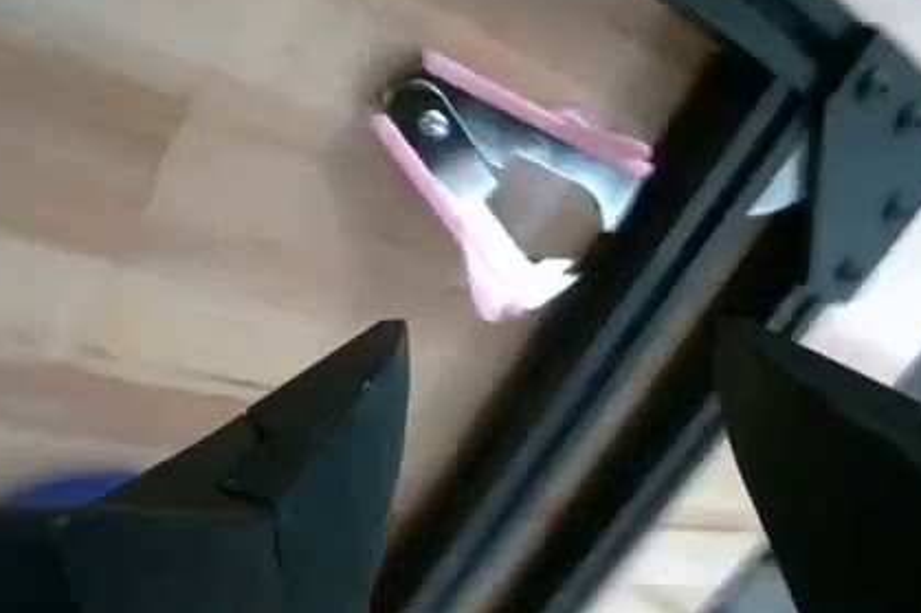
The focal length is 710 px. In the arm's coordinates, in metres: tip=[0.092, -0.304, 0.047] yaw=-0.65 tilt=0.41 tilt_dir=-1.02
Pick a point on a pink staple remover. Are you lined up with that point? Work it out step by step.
Pink staple remover: pixel (478, 121)
Spot straight below the gripper: (480, 221)
Gap right in the picture ≈ 0.002 m
Gap up in the picture ≈ 0.019 m
Picture right, in the arm's axes = (cos(yaw), sin(yaw)) = (cos(-0.65), sin(-0.65)) = (0.796, -0.605)
Picture up, in the arm's axes = (-sin(yaw), cos(yaw)) = (0.605, 0.796)
Move = gap right × picture right + gap up × picture up = 0.002 × (0.796, -0.605) + 0.019 × (0.605, 0.796) = (0.013, 0.014) m
Goal = tip + move = (0.092, -0.304) + (0.013, 0.014) = (0.105, -0.290) m
Distance to move = √(0.013² + 0.014²) = 0.019 m
Lined up (within 0.02 m)? 0.019 < 0.02, so yes
